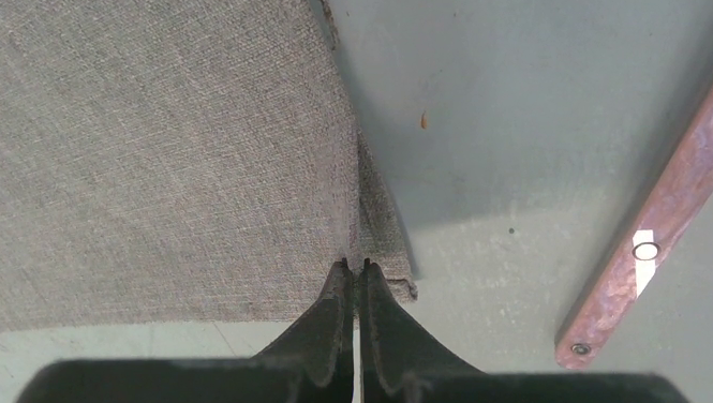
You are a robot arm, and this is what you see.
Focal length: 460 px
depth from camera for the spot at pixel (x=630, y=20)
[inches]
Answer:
approx. 4.0 inches
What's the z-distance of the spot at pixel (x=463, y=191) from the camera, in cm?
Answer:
approx. 13.7 centimeters
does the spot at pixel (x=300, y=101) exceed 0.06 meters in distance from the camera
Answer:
yep
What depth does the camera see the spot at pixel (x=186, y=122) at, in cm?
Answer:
approx. 14.6 centimeters
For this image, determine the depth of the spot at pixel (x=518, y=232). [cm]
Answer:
approx. 14.0 centimeters
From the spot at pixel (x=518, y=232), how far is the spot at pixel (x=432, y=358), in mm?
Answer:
approx. 76 millimeters
